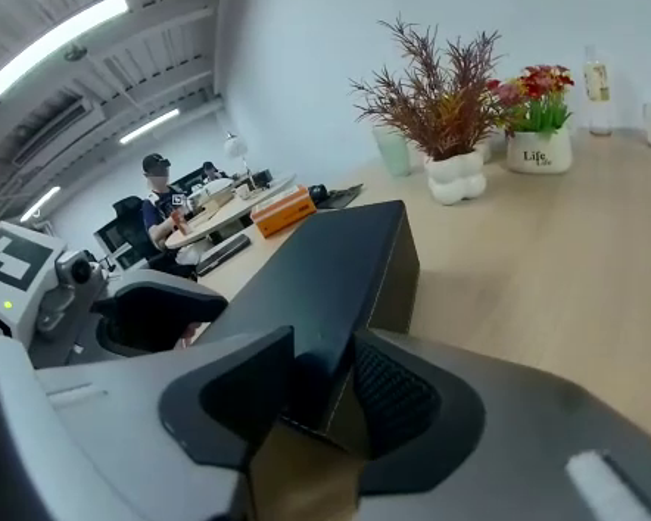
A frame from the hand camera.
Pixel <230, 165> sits 13.9ft from the camera.
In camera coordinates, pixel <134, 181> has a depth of 11.6ft.
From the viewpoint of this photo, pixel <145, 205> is 4.8ft away.
